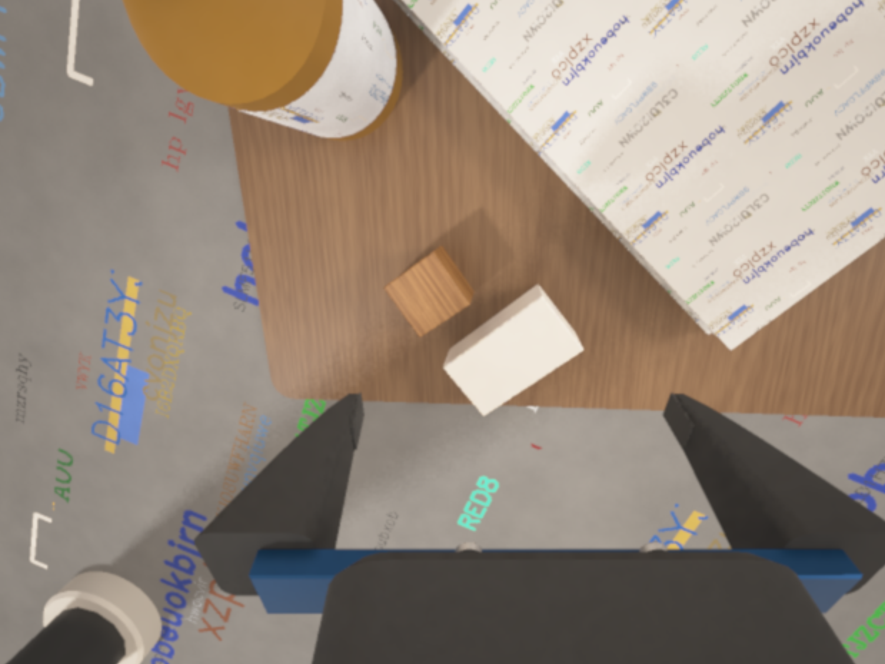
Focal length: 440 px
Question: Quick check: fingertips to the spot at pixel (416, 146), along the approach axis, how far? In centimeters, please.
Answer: 14.8cm

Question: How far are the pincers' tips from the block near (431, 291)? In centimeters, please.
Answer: 10.1cm

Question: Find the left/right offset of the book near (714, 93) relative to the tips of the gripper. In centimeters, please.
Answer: 9.3cm right

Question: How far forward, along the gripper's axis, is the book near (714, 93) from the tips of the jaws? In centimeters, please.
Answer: 11.0cm

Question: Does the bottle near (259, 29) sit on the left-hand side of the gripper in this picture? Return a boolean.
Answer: True

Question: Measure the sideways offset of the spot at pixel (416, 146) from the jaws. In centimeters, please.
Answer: 3.7cm left

